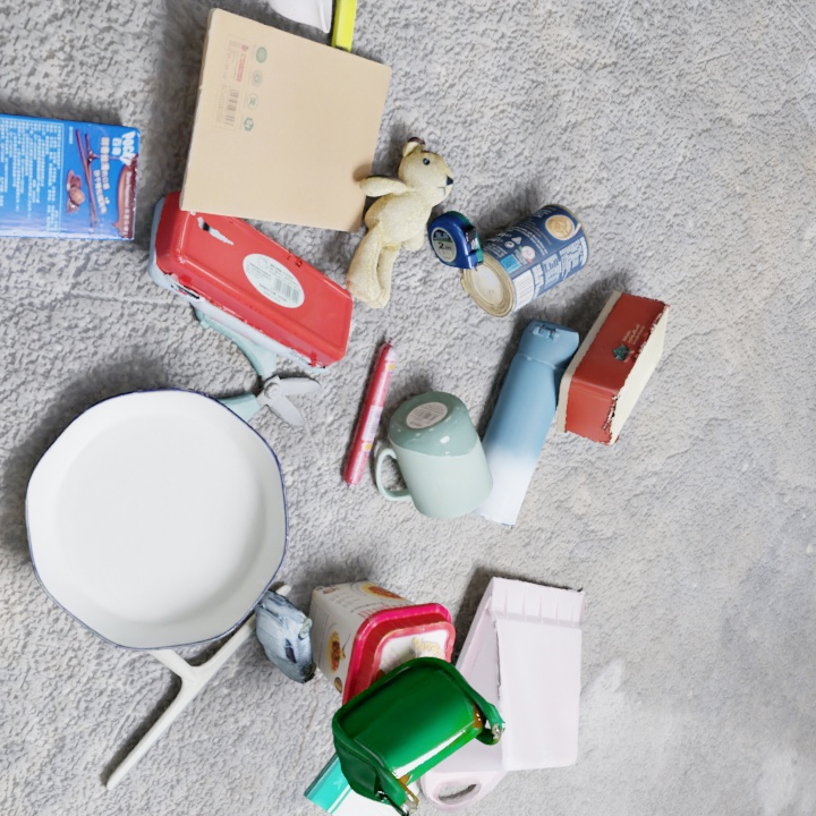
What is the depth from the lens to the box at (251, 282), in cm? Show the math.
Edges: (152, 222), (346, 348)
Physical span across the view ≈ 19.1 cm
Span in pixels = sqrt((346 - 152)^2 + (348 - 222)^2) = 231 px
Focal length ≈ 1040 px
Distance = focal length * physical span / span in pixels = 1040 * 19.1 / 231 = 86.0 cm
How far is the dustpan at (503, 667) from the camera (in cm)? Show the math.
Edges: (521, 579), (453, 809)
Physical span across the view ≈ 28.4 cm
Span in pixels = sqrt((521 - 453)^2 + (809 - 579)^2) = 240 px
Distance = focal length * physical span / span in pixels = 1040 * 28.4 / 240 = 123.1 cm
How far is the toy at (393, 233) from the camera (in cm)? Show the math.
Edges: (424, 143), (352, 296)
Physical span across the view ≈ 15.1 cm
Span in pixels = sqrt((424 - 352)^2 + (296 - 143)^2) = 169 px
Distance = focal length * physical span / span in pixels = 1040 * 15.1 / 169 = 92.9 cm
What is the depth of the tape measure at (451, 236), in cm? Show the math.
Edges: (455, 211), (455, 267)
Physical span across the view ≈ 5.3 cm
Span in pixels = 267 - 211 = 56 px
Distance = focal length * physical span / span in pixels = 1040 * 5.3 / 56 = 98.4 cm
